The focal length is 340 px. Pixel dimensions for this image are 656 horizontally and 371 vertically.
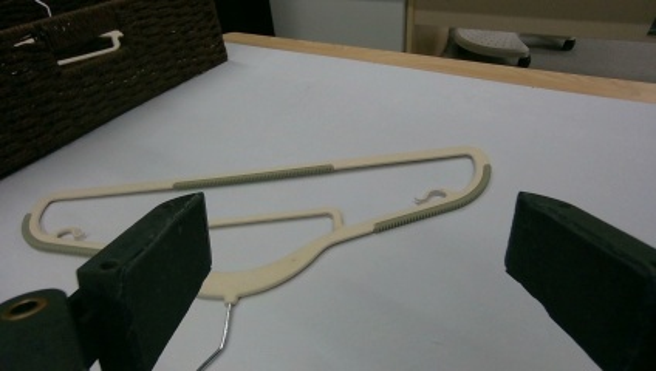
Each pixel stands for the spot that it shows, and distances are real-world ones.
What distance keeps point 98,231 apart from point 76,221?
0.096ft

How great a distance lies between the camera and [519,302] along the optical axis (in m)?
0.198

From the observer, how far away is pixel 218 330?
8.03 inches

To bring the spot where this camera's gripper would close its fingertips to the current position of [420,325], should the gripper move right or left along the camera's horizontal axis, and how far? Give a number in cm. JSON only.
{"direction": "right", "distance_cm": 4.5}

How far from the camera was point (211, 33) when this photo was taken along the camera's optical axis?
19.52 inches

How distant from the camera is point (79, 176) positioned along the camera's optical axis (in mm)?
338

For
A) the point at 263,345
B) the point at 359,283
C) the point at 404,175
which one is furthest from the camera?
the point at 404,175

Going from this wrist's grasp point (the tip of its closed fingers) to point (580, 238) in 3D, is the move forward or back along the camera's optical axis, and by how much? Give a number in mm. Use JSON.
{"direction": "back", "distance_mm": 40}

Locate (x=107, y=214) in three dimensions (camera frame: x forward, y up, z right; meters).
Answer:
(0.293, -0.024, -0.192)

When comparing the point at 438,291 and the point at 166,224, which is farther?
the point at 438,291

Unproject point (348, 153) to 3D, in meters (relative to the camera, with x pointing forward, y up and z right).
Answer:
(0.322, 0.031, 0.021)

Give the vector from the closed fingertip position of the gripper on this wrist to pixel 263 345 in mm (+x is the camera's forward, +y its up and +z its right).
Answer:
(82, -84, -46)

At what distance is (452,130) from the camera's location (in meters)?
0.331

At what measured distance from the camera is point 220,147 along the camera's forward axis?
35.2cm

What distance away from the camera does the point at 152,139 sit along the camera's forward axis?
0.377 meters

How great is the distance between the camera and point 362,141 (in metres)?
0.335

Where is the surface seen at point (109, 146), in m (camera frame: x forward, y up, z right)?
(0.376, 0.046, -0.245)

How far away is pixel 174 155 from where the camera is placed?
0.350 m

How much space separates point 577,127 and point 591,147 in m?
0.031

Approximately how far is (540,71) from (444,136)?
221 mm

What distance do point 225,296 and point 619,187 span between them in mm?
300

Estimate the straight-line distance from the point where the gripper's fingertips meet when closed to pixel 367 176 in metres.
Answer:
0.184

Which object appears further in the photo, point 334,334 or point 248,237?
point 248,237

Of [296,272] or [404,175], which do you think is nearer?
[296,272]

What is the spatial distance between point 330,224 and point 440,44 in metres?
1.831

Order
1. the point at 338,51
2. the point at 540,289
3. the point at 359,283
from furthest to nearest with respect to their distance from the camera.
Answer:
1. the point at 338,51
2. the point at 359,283
3. the point at 540,289
